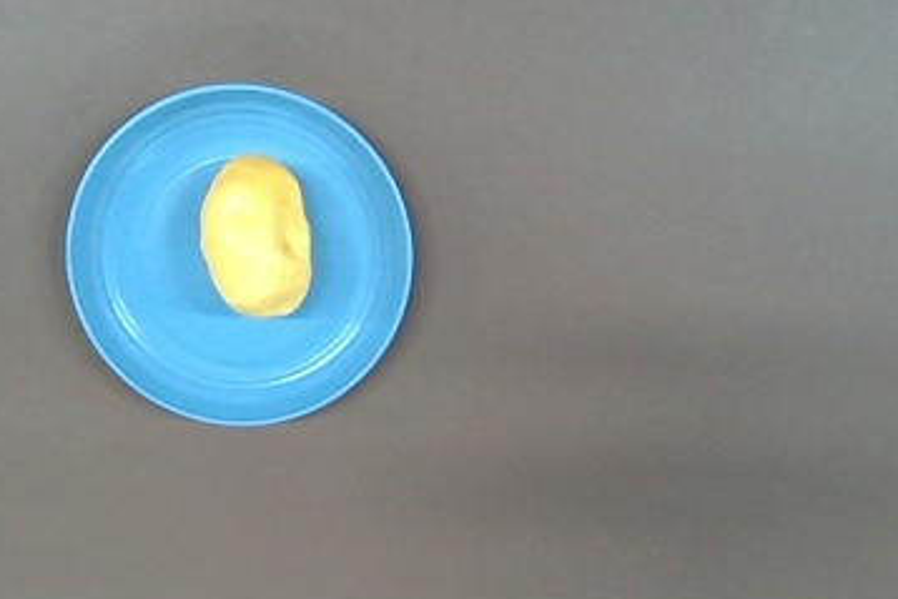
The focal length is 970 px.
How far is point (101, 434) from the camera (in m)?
0.60
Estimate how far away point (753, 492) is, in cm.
63.1
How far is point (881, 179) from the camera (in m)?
0.58
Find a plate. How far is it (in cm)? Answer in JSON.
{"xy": [209, 362], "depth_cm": 58.8}
